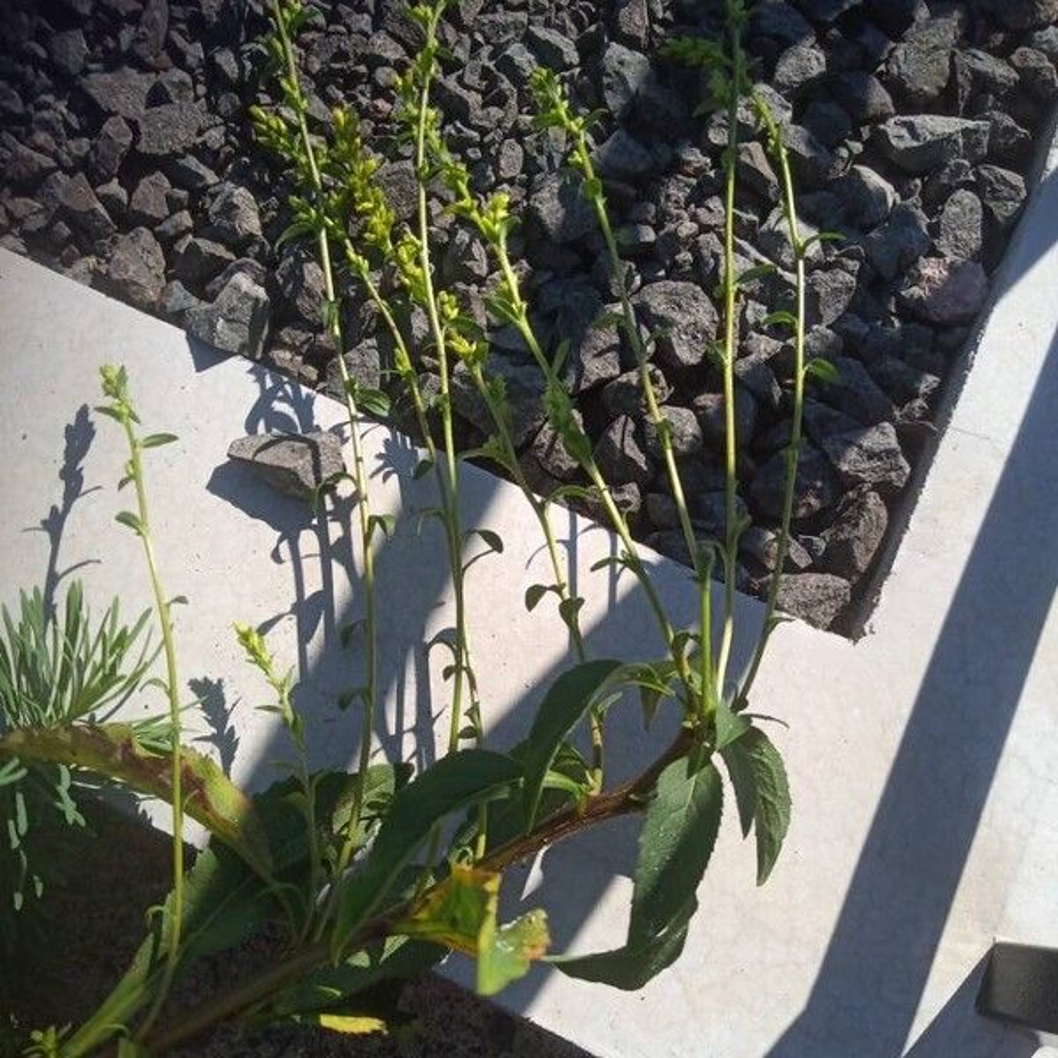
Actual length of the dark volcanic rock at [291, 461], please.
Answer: 51 mm
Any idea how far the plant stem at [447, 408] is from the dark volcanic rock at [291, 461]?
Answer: 89 mm
